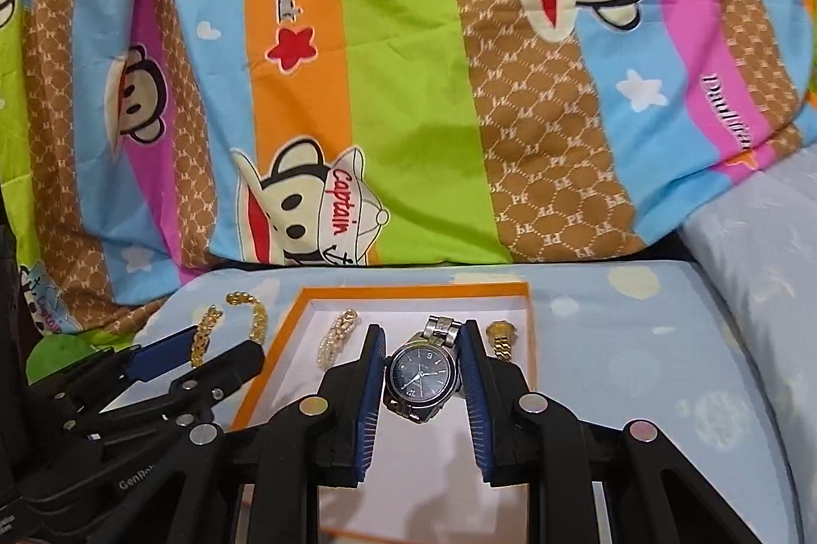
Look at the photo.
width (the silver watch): 24 mm.
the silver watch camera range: 116 mm.
